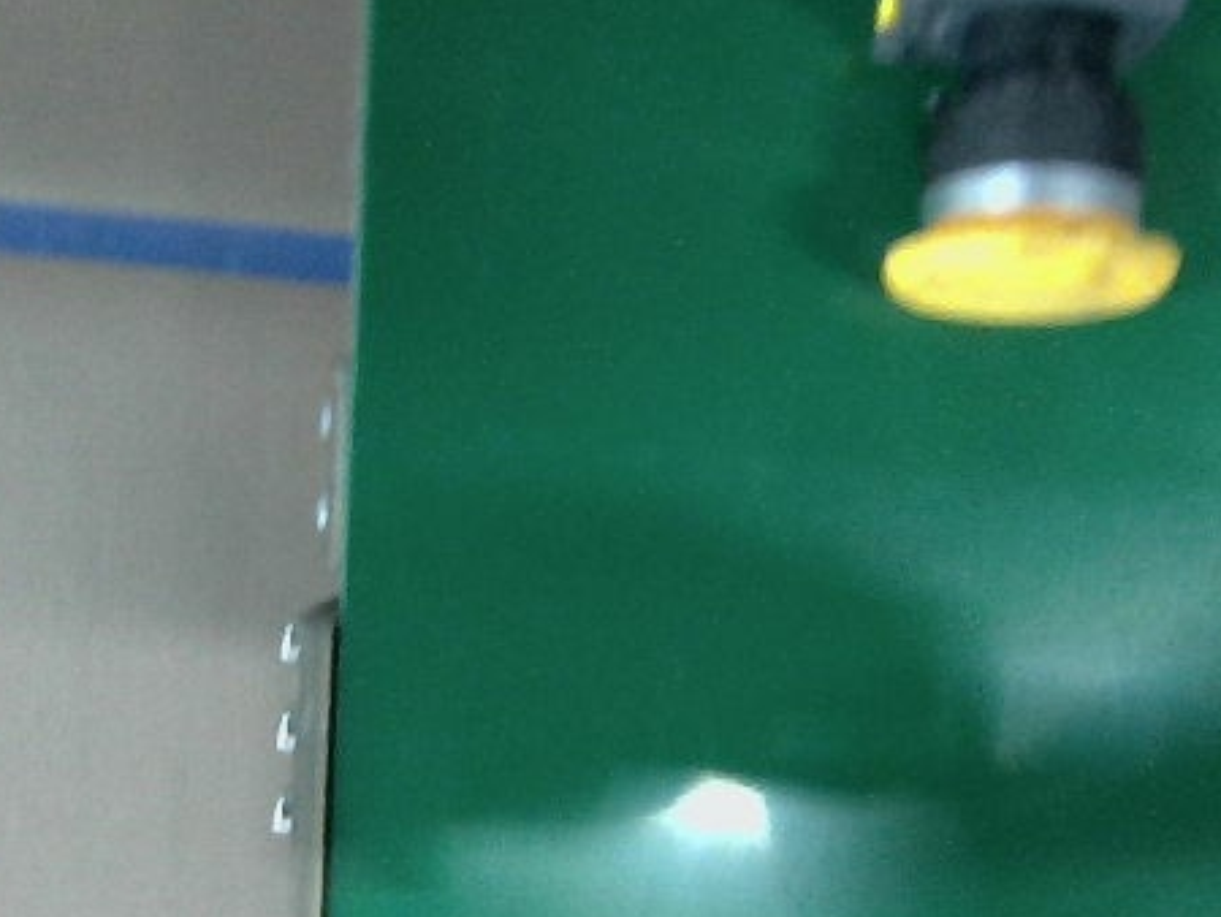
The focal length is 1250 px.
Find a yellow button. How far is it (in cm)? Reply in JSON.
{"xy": [1040, 264], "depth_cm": 17.6}
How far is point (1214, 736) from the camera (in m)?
0.202
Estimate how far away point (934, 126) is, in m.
0.184
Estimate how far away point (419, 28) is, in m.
0.179
